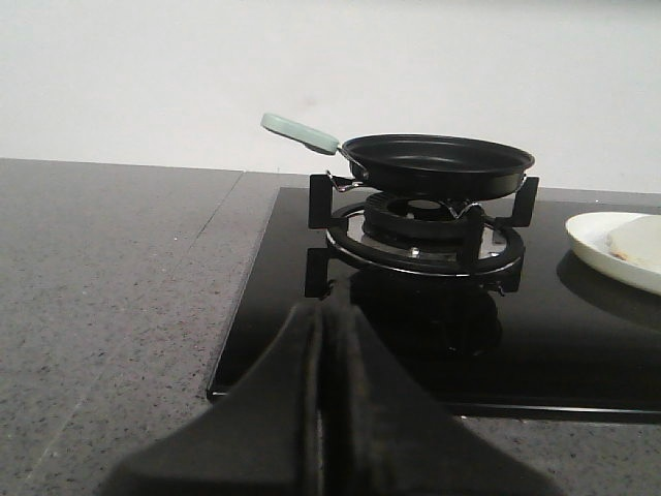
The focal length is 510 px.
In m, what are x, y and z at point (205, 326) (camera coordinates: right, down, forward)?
(-0.081, 0.064, 0.324)

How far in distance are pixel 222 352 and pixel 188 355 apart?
0.020 m

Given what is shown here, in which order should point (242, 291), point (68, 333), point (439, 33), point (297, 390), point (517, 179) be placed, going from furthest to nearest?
point (439, 33) → point (517, 179) → point (242, 291) → point (68, 333) → point (297, 390)

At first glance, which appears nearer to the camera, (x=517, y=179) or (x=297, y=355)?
(x=297, y=355)

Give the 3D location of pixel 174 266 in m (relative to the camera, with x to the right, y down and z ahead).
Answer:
(-0.127, 0.033, 0.410)

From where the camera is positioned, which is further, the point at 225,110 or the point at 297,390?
the point at 225,110

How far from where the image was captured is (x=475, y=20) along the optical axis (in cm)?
67.2

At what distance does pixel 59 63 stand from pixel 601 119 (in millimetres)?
749

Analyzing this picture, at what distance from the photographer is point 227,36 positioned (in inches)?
26.60

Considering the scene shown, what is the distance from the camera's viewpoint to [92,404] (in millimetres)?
249

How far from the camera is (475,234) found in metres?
0.402

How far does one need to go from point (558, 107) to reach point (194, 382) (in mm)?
640

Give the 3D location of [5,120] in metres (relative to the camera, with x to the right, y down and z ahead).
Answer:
(-0.454, -0.146, 0.712)

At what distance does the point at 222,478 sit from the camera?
0.054 m

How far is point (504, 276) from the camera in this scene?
0.414 metres

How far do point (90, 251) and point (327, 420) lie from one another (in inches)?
15.29

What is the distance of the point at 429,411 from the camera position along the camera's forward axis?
0.075 metres

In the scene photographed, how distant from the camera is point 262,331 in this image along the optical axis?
316 millimetres

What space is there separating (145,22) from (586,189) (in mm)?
661

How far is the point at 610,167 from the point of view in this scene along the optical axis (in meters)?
0.745

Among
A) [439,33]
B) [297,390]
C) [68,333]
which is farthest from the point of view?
[439,33]

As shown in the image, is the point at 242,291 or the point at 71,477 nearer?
the point at 71,477

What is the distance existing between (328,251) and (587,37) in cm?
49.6
